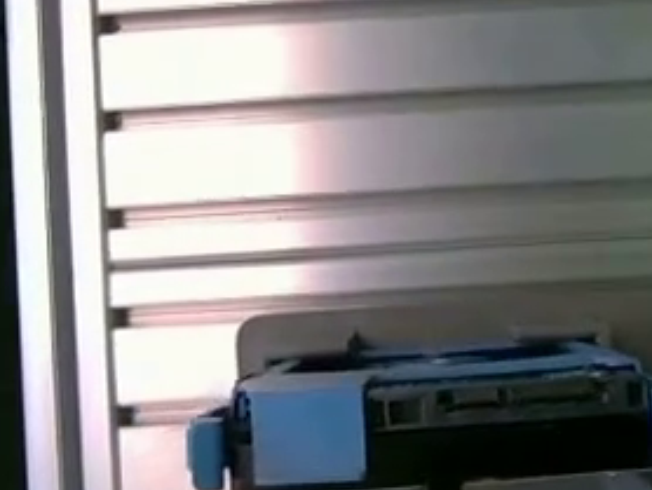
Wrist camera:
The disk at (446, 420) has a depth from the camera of 218 mm.
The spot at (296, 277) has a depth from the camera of 377 mm.
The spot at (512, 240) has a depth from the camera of 369 mm.
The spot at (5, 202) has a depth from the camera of 1231 mm.
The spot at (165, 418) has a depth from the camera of 382 mm.
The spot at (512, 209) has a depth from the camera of 369 mm.
